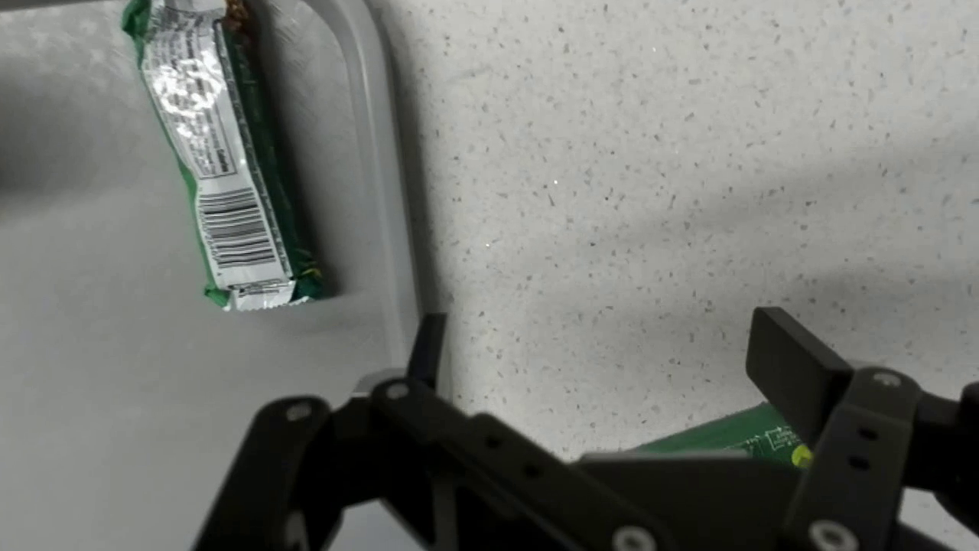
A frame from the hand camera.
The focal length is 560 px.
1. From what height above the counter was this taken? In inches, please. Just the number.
9.5
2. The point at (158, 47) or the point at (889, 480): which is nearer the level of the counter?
point at (158, 47)
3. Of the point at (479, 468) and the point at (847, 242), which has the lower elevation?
point at (847, 242)
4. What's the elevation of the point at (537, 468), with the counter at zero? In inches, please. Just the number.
6.7
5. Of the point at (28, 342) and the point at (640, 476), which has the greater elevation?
point at (640, 476)
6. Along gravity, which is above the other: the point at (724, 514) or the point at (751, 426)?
point at (724, 514)
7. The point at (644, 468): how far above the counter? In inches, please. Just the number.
6.4
